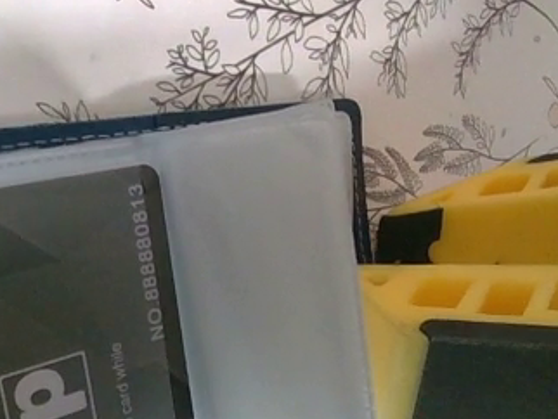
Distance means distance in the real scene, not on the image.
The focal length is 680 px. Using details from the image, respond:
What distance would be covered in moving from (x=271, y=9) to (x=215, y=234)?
61 millimetres

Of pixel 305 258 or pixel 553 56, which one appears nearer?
pixel 305 258

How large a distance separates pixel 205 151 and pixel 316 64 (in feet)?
0.19

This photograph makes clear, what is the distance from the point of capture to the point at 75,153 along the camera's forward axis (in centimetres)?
11.1

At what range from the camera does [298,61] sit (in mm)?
158

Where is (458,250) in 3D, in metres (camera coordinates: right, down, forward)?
(0.041, 0.010, 0.166)

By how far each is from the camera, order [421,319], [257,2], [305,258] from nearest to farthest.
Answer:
[305,258], [421,319], [257,2]

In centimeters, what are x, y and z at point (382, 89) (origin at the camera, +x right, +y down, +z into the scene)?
(2.5, -2.9, 17.7)

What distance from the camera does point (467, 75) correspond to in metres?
0.20

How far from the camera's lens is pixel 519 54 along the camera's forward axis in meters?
0.22

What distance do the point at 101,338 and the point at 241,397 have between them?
26 mm

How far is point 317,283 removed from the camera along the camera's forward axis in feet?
0.33

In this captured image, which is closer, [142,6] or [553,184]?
[142,6]

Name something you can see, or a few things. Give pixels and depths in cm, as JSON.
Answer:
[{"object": "dark grey credit card", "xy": [16, 393], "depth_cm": 9.9}]

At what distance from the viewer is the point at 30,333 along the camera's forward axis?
0.10m

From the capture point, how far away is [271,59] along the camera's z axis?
152mm

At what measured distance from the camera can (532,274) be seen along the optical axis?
0.13 m

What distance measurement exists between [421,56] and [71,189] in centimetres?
11.3
